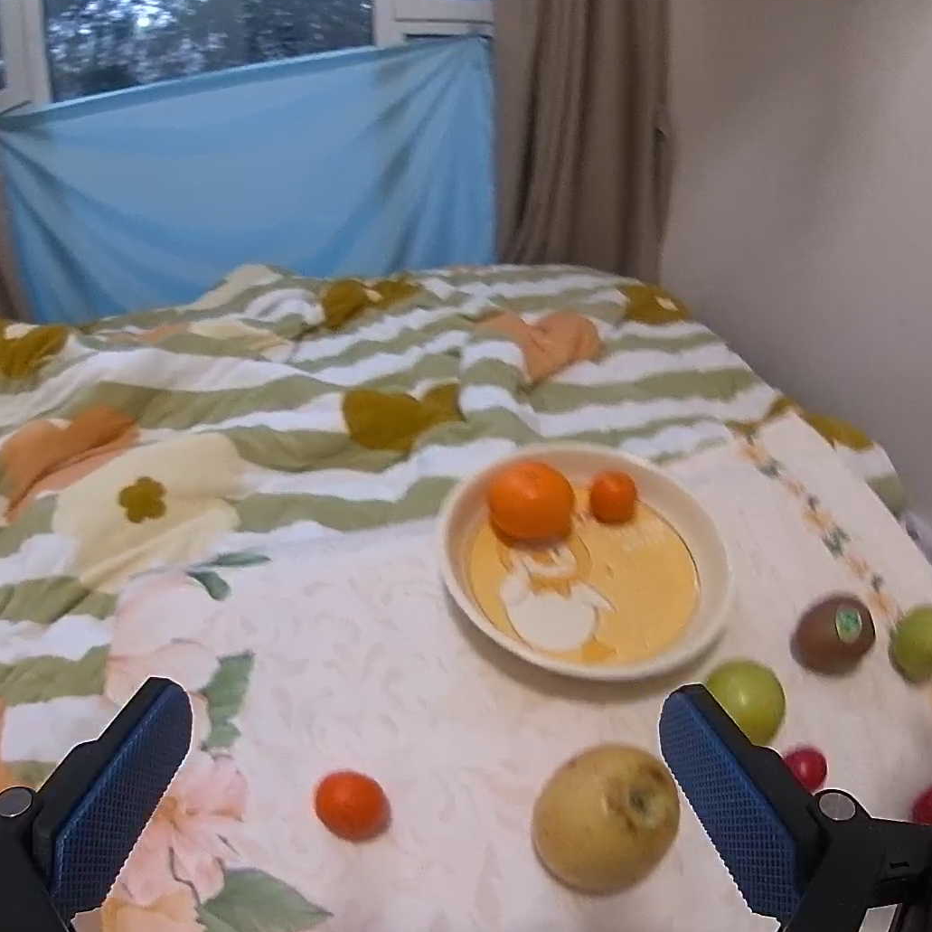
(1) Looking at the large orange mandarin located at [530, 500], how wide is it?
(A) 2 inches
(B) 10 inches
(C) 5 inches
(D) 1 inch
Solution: (A) 2 inches
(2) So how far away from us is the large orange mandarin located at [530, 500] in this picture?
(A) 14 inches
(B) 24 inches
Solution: (A) 14 inches
